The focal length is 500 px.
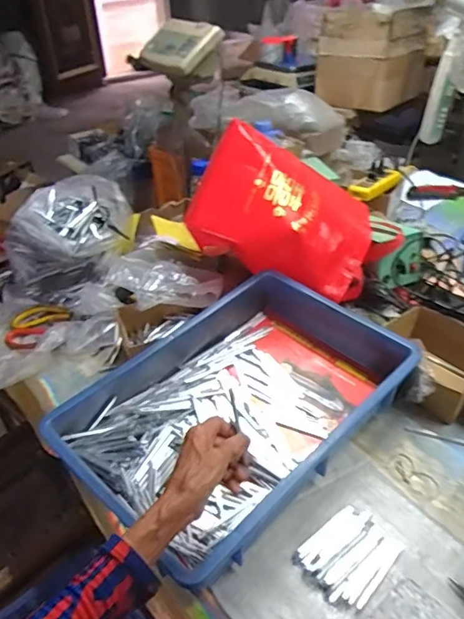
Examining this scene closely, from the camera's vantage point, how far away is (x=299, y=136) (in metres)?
1.390

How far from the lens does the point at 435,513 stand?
582 millimetres

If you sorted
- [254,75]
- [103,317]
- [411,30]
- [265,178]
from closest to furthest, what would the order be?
[265,178] → [103,317] → [411,30] → [254,75]

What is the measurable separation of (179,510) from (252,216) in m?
0.477

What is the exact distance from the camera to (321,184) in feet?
2.965

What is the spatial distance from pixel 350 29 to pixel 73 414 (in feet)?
4.854

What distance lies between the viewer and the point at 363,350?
0.754 m

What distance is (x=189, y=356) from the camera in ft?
2.519

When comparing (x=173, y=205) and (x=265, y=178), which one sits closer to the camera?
(x=265, y=178)

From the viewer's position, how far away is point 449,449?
65.3cm

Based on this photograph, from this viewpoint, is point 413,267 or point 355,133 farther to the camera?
point 355,133

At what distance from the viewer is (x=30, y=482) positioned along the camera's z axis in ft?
3.924

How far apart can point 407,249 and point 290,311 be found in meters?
0.246

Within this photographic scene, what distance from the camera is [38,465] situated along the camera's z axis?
1207 mm

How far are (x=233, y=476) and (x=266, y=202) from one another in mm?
440

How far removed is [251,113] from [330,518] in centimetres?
112.1

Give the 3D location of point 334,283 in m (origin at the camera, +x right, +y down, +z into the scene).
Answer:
(0.168, -0.042, 0.808)

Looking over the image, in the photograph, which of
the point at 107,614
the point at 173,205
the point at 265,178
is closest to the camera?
the point at 107,614

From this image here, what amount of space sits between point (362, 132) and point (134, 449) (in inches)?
58.85

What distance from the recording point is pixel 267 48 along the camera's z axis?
1.853 meters

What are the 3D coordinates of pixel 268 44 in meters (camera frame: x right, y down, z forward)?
(0.137, -0.991, 1.855)

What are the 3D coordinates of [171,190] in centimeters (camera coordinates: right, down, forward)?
(-22.2, -43.8, 182.4)
